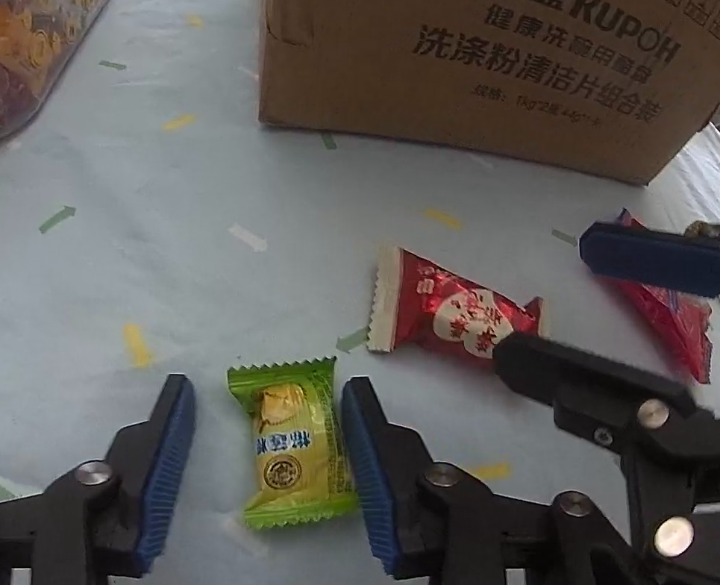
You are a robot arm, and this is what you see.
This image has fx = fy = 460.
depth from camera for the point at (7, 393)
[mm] Depth: 102 mm.
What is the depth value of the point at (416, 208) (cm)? Close to 17.6 cm.
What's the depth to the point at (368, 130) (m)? Somewhere near 0.183 m.
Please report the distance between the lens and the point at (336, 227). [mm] Maybe 161 mm.
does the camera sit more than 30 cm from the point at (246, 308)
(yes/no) no
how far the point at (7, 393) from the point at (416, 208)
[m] Close to 0.157 m.
